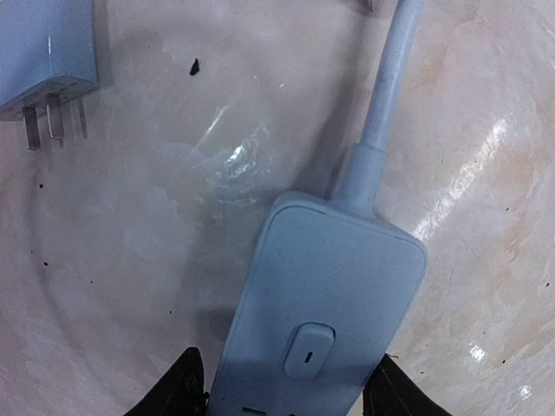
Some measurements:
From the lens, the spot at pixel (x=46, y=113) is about 3.6 in away.
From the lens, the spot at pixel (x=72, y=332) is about 4.3 in away.
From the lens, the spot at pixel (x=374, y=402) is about 3.0 in away.
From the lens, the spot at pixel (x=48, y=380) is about 4.7 in away.
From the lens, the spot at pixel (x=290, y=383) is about 3.1 in away.
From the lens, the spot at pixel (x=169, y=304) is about 4.1 in away.
